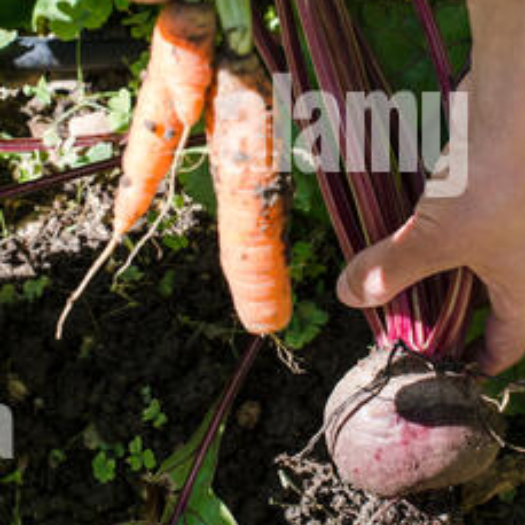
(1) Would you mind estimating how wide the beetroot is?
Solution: 7.9 centimetres
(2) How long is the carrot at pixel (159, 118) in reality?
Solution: 15.0 centimetres
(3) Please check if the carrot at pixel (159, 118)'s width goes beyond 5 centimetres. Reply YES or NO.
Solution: NO
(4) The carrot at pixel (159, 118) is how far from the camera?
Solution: 63.7 centimetres
